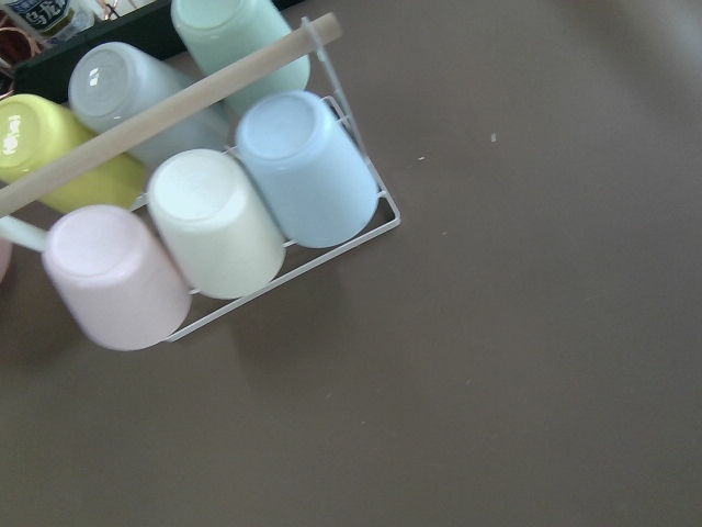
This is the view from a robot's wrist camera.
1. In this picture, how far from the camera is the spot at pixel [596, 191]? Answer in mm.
approx. 400 mm
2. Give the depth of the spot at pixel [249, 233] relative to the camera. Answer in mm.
approx. 294 mm
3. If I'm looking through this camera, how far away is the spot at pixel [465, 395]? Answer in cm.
approx. 38.4 cm
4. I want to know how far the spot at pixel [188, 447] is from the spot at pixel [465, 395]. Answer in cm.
approx. 22.4 cm
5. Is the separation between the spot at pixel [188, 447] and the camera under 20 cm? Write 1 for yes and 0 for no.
0
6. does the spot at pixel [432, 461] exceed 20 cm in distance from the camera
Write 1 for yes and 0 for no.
1
